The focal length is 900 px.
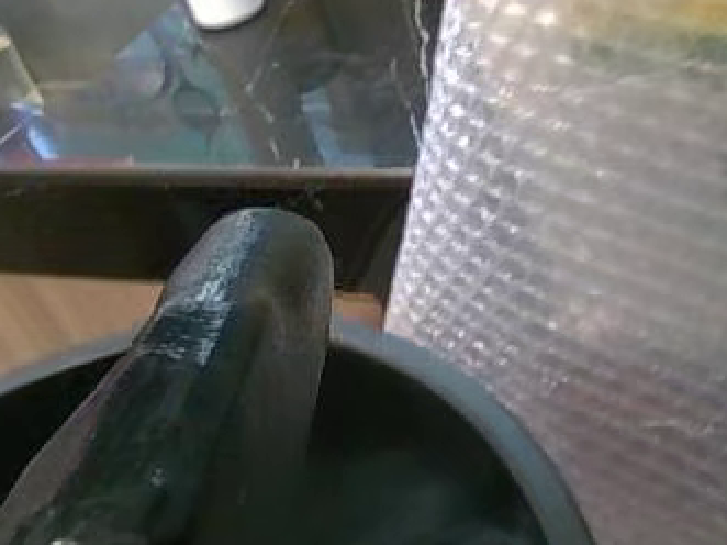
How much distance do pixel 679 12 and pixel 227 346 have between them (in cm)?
14.0

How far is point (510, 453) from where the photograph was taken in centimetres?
19.0

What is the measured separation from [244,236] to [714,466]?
19.9cm

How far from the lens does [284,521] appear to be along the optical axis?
82 mm

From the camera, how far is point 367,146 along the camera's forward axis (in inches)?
19.95

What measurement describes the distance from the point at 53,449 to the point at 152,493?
0.011m

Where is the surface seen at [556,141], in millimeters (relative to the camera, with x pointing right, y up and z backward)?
(46, 31, -210)

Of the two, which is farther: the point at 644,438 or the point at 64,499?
the point at 644,438

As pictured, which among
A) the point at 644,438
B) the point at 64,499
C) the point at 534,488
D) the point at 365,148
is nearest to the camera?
the point at 64,499

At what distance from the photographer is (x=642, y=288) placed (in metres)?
0.222

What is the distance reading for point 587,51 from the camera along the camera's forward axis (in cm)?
19.1

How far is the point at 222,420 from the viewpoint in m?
0.067

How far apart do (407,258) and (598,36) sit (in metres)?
0.120

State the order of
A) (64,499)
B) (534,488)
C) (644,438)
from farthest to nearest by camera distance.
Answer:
(644,438) > (534,488) > (64,499)

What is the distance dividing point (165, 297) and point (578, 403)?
19.1cm

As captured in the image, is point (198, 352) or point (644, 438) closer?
point (198, 352)

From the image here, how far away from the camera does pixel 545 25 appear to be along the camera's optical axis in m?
0.193

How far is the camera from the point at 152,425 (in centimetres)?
6.6

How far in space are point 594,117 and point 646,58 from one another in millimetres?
21

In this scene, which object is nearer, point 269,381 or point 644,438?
point 269,381

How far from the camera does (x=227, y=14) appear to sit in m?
0.692

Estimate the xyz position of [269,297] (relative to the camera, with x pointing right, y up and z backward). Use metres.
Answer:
(-0.008, -0.002, -0.080)

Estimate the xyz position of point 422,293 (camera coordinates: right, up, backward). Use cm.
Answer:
(1.9, -0.6, -28.2)
